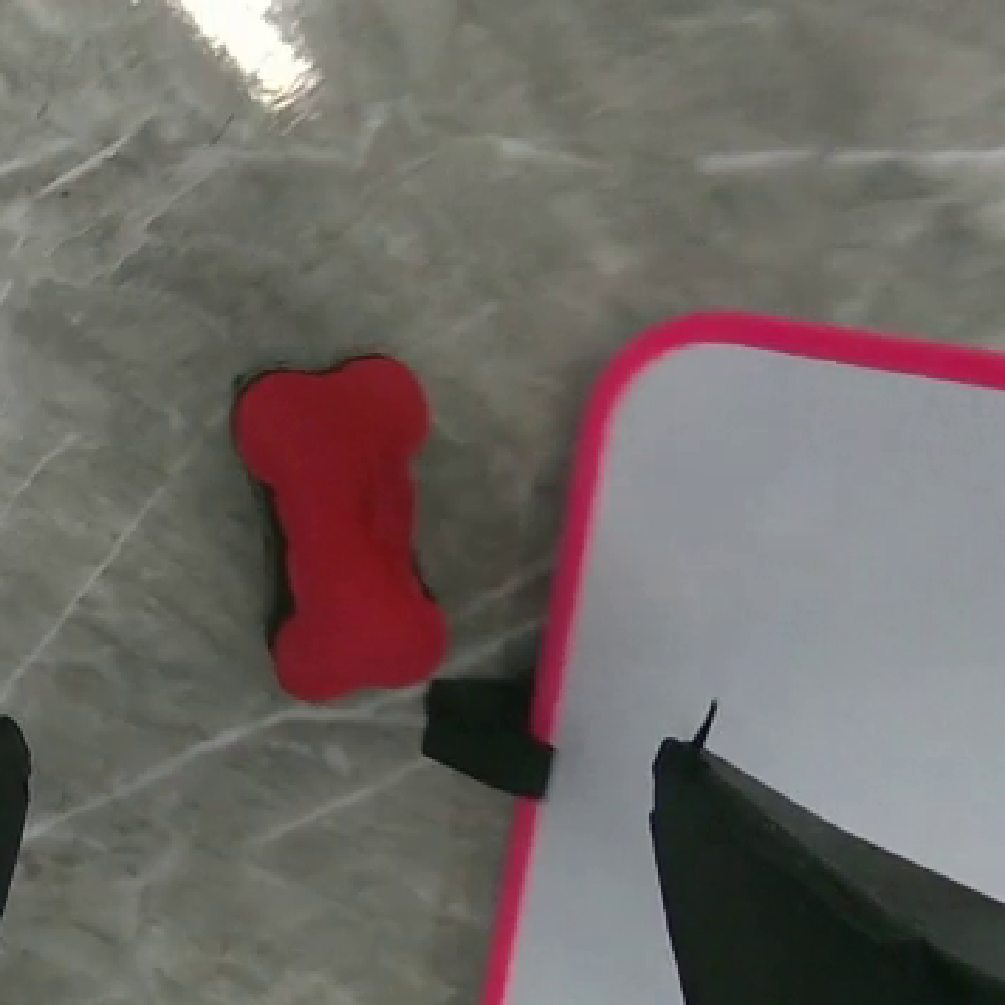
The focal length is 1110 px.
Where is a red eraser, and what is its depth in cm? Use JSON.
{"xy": [331, 438], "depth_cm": 21.6}
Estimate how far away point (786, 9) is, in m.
0.218
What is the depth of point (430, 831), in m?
0.285
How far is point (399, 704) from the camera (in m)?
0.268
